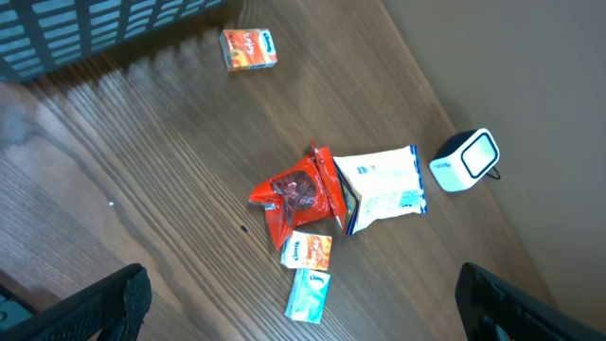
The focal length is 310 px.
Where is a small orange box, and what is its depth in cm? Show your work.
Location: (247, 44)
Edge pixels: (222, 50), (273, 46)
Size in the image = sqrt((273 - 222)**2 + (50 - 46)**2) = 51 px
Real size ~ 7.5 cm
Distance from the camera = focal length * real size / size in the image = 310 * 7.5 / 51 = 45.6 cm
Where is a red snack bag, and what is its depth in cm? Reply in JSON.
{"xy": [299, 195], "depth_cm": 43.4}
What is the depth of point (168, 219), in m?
0.387
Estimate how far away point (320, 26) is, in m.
0.543
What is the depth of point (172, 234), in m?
0.388
